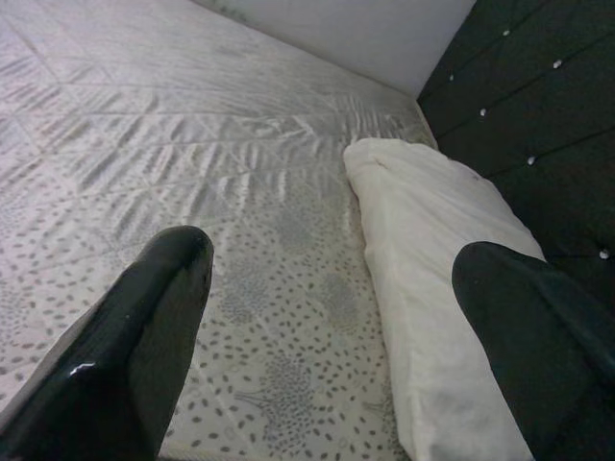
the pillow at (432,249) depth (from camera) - 0.538 m
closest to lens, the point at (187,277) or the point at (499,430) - the point at (187,277)
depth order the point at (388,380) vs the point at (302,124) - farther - the point at (302,124)
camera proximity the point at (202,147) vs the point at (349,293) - the point at (349,293)
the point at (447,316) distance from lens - 0.467 m
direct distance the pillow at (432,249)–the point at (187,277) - 0.494 m
